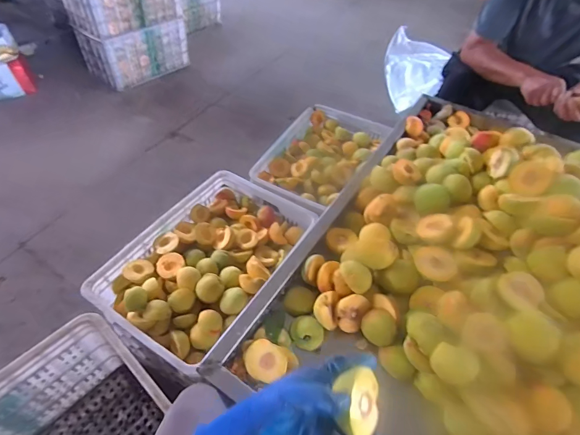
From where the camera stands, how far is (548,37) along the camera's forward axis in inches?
42.77

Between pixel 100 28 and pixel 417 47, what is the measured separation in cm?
147.9

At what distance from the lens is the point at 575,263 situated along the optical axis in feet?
1.88

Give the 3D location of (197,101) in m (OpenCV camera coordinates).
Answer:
(-0.448, -0.560, 1.653)

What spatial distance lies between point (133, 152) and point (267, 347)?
1262 millimetres

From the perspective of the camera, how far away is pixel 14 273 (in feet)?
3.40

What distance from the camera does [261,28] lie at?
2.45m

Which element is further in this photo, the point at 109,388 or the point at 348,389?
the point at 109,388

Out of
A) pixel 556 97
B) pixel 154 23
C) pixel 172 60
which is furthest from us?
pixel 172 60

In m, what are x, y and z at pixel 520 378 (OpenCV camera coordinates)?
(0.333, 0.234, 0.521)

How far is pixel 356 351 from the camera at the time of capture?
600 millimetres

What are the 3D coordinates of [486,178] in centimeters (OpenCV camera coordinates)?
(40.3, -8.0, 73.6)

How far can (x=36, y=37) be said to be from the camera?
185.1 centimetres

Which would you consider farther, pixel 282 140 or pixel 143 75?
pixel 143 75

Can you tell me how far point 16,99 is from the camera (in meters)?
1.68

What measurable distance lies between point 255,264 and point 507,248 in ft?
1.74

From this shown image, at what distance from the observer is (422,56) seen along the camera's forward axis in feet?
5.15

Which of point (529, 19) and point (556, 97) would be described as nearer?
point (556, 97)

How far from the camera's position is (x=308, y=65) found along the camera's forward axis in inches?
89.92

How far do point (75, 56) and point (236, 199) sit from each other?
1585mm

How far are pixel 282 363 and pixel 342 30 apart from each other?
8.187 feet

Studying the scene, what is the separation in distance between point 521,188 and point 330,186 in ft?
1.70

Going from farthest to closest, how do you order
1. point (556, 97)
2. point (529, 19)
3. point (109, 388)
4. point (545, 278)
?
point (529, 19) → point (556, 97) → point (109, 388) → point (545, 278)
